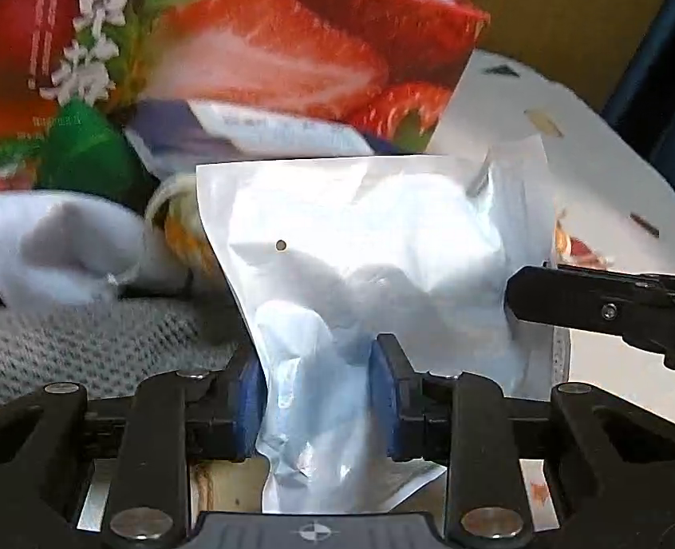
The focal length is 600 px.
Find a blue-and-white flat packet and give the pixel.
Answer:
[240,138]

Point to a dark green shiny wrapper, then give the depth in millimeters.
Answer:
(88, 154), 221 millimeters

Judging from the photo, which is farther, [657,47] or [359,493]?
[657,47]

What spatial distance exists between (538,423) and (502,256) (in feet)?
0.233

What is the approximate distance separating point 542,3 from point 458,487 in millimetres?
846

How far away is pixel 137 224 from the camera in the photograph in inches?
8.65

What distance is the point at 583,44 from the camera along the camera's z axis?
77.5 cm

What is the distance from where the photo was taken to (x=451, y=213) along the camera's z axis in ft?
0.506

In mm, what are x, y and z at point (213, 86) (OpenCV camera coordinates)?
(-70, -104, 315)

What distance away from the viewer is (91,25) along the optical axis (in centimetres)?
26.1

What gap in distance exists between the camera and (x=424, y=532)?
0.211 ft

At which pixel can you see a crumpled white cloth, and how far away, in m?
[65, 246], 0.206 m

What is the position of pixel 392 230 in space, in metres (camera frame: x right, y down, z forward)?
(0.014, -0.011, 0.144)

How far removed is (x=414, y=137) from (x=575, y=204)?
0.574 feet

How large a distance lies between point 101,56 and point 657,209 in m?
0.521

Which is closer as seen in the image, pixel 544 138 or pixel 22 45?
pixel 22 45

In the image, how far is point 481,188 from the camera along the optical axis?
0.162 meters

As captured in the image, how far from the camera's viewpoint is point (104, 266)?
217 millimetres

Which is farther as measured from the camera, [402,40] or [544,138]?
[544,138]

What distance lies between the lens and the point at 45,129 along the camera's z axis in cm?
29.4
